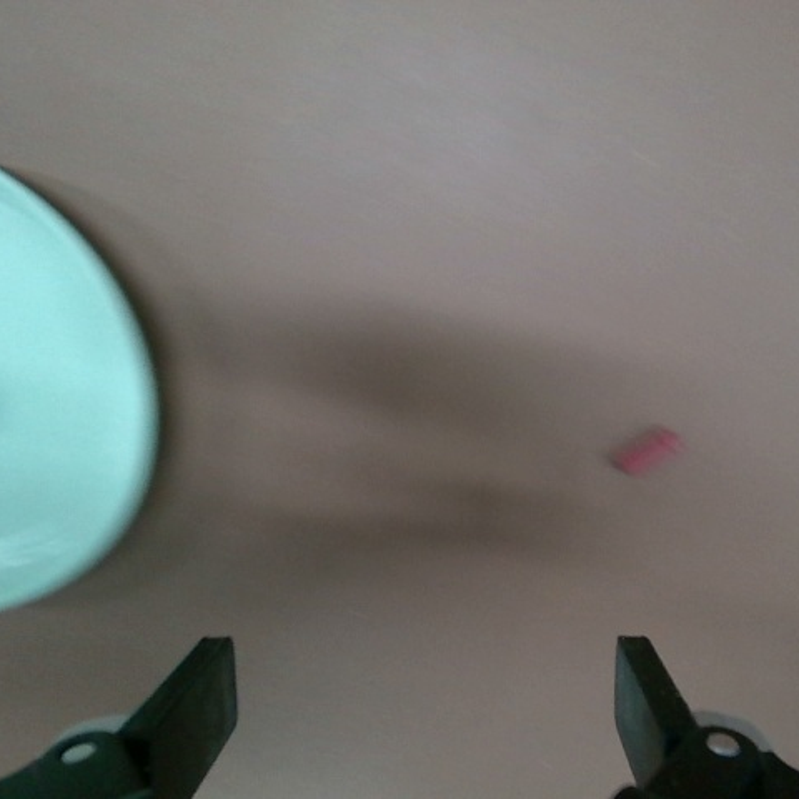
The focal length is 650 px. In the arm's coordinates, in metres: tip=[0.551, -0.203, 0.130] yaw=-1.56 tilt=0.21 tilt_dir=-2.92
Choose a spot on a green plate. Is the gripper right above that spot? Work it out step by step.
Green plate: at (39, 486)
Where the gripper would land: (430, 455)
Offset right in the picture ≈ -0.172 m
Offset up in the picture ≈ -0.005 m
Picture right, in the arm's axes = (cos(yaw), sin(yaw)) = (cos(-1.56), sin(-1.56)) = (0.011, -1.000)
Picture up, in the arm's axes = (-sin(yaw), cos(yaw)) = (1.000, 0.011)
Move = offset right × picture right + offset up × picture up = -0.172 × (0.011, -1.000) + (-0.005) × (1.000, 0.011) = (-0.007, 0.172) m
Target = tip + move = (0.551, -0.203) + (-0.007, 0.172) = (0.544, -0.031) m
Length of the move = √((-0.007)² + 0.172²) = 0.172 m
Lined up (within 0.02 m)? 0.172 ≥ 0.02, so no
